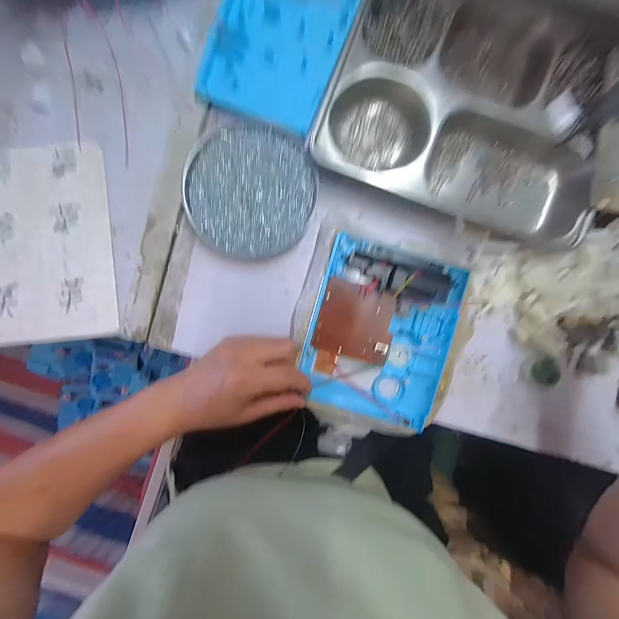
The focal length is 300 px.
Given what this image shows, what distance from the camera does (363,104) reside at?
324mm

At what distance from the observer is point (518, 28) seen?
0.322 metres

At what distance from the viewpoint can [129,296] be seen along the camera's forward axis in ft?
1.087

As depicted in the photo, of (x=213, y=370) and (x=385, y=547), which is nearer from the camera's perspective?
(x=385, y=547)

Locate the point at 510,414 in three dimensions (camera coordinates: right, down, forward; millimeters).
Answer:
(224, 117, 339)

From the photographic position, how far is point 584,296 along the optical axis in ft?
1.010

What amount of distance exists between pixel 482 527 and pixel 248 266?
3.378 ft

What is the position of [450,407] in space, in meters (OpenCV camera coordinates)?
(0.154, 0.107, 0.333)

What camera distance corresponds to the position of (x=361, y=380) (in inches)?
12.08

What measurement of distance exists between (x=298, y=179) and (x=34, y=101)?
0.300m

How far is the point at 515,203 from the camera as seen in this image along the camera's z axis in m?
0.327

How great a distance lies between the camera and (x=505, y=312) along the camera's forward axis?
333 mm

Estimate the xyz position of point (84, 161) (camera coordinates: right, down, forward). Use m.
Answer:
(-0.245, -0.161, 0.330)

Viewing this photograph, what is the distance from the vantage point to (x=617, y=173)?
0.284m

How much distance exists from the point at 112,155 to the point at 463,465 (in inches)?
45.63

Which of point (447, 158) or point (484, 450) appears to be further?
point (484, 450)

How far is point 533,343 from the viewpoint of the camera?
12.90 inches

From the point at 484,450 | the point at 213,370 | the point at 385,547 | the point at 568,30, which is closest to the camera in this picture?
the point at 385,547

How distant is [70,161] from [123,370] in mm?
746

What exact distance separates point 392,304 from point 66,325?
35.4cm

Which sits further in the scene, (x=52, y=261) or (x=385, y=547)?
(x=52, y=261)

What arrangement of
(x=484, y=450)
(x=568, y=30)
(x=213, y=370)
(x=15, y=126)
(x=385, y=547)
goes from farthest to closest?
(x=484, y=450), (x=15, y=126), (x=568, y=30), (x=213, y=370), (x=385, y=547)

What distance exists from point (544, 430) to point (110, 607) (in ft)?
1.350
